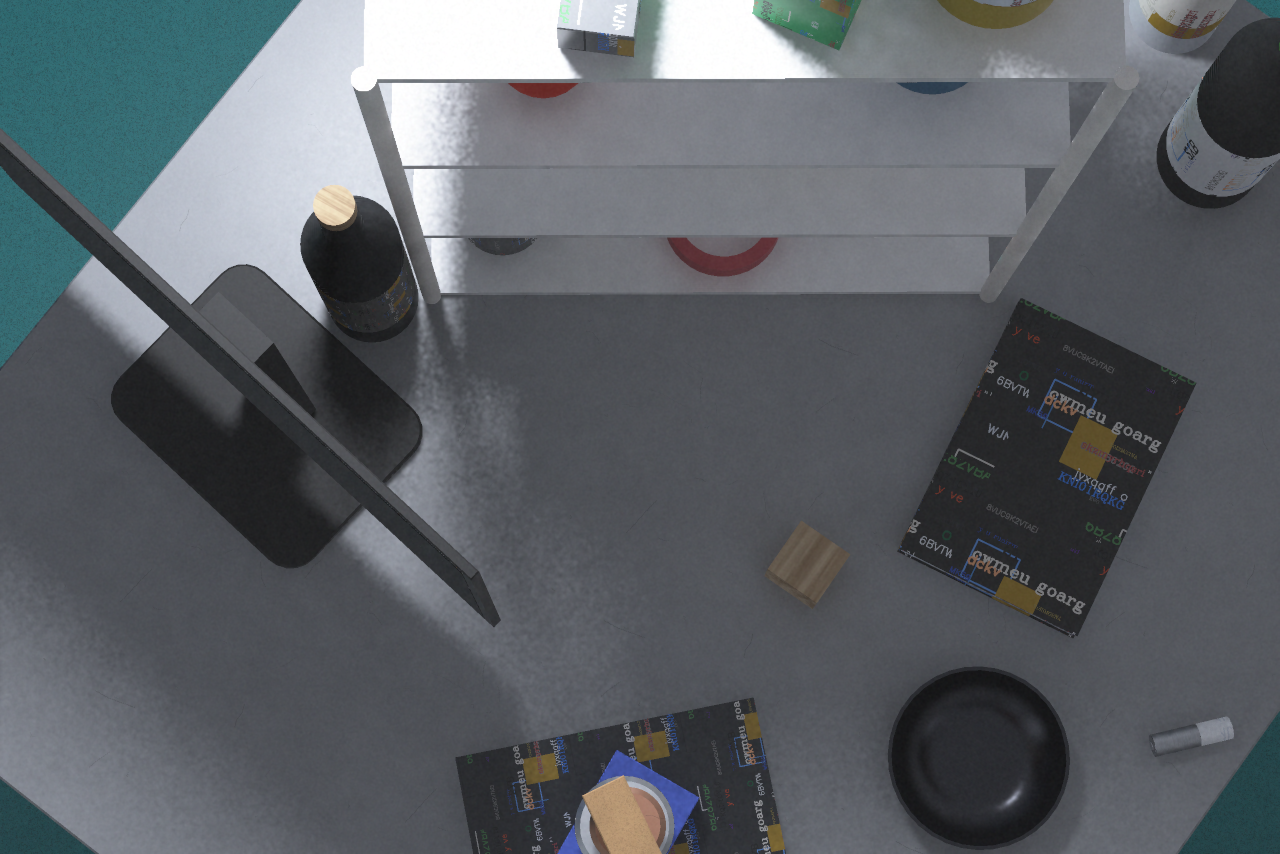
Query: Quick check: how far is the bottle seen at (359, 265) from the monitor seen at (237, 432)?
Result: 0.25 meters
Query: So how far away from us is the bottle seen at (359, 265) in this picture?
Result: 1.94 meters
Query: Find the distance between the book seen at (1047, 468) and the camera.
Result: 2.11 meters
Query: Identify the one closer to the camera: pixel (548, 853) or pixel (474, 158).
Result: pixel (474, 158)
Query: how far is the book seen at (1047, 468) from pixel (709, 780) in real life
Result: 0.37 meters
